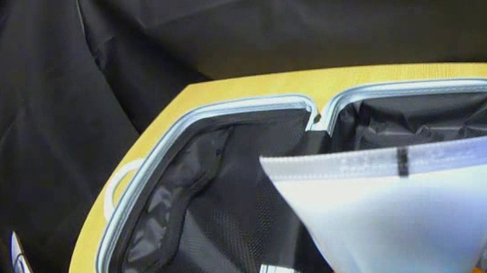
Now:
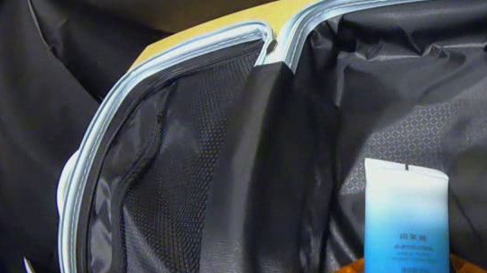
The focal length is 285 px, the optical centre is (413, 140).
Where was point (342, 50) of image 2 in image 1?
[360, 124]
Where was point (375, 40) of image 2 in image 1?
[383, 120]
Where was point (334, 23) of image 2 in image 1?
[356, 105]
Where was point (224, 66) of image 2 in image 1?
[275, 123]
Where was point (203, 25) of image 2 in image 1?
[243, 78]
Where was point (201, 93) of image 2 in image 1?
[257, 140]
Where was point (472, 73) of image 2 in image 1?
hidden
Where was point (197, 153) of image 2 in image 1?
[255, 181]
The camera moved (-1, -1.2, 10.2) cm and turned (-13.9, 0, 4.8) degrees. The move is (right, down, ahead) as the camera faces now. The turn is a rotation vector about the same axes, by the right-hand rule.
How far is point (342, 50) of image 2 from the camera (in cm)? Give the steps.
Same point in image 1: (360, 124)
Lens distortion: too large to triangulate
Depth: about 22.3 cm
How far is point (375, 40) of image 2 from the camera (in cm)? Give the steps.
Same point in image 1: (383, 120)
Lens distortion: too large to triangulate
Depth: about 22.4 cm
